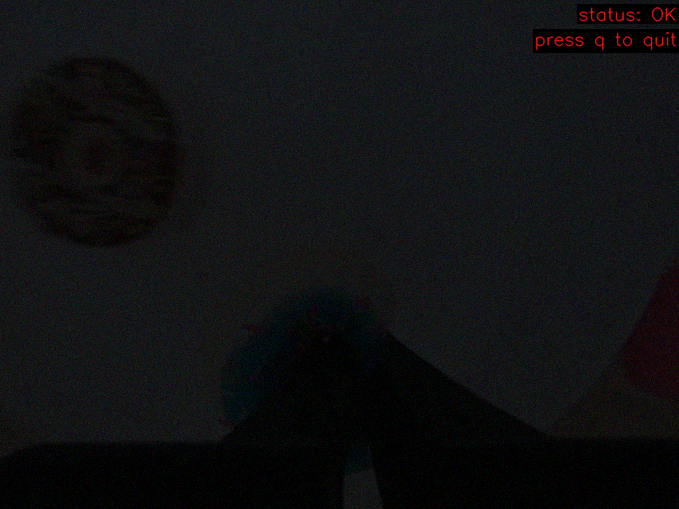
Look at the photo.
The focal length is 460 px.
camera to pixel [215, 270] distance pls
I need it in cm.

About 13.3 cm from the camera.

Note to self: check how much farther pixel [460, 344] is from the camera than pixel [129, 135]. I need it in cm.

Depth difference is 3.7 cm.

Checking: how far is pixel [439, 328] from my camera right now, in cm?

Its depth is about 14.3 cm.

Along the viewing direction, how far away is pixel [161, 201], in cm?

Around 11.0 cm.

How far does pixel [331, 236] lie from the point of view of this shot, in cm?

Approximately 13.4 cm.

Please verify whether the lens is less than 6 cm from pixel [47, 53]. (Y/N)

N.

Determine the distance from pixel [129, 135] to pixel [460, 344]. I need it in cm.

It comes to 11.1 cm.

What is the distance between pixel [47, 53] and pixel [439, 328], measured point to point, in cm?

Somewhere around 13.7 cm.

